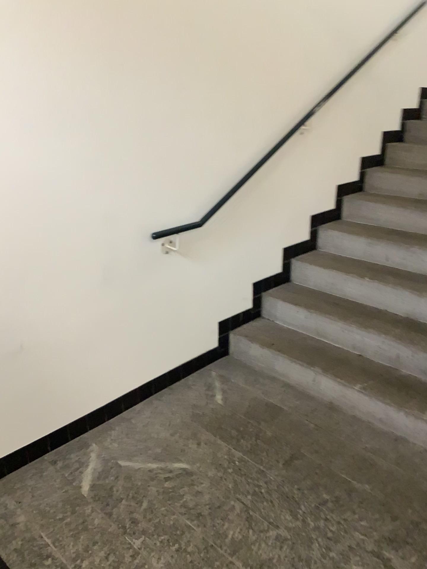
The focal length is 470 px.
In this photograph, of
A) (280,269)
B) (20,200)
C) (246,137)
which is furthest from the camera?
(280,269)

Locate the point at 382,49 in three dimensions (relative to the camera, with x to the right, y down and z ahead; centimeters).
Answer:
(121, -164, 338)

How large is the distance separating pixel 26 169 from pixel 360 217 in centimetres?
232

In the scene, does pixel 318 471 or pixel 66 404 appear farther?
pixel 66 404

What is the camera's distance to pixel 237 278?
282 centimetres

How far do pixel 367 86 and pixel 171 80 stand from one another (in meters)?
1.84

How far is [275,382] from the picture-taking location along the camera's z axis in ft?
8.59

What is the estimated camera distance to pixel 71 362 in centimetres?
210

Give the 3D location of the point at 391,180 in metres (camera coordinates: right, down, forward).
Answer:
(1.32, -0.72, 3.50)

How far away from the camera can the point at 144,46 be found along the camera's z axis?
1.97 m

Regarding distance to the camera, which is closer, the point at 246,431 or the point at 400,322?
the point at 246,431

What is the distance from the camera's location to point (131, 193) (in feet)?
6.93

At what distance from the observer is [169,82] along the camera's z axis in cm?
210

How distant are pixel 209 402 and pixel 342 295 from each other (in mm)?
1072

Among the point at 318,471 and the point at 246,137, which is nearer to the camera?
the point at 318,471

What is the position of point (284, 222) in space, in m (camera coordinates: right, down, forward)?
(0.46, -0.36, 3.04)

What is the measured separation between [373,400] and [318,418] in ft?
0.91

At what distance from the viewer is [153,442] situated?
216 cm

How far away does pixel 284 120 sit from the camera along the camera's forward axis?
2.78 metres

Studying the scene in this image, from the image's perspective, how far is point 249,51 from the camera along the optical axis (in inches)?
95.2

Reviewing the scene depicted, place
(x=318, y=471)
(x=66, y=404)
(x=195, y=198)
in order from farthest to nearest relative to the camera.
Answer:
(x=195, y=198)
(x=66, y=404)
(x=318, y=471)

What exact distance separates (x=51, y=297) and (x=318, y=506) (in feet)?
4.38

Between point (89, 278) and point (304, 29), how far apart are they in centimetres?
187
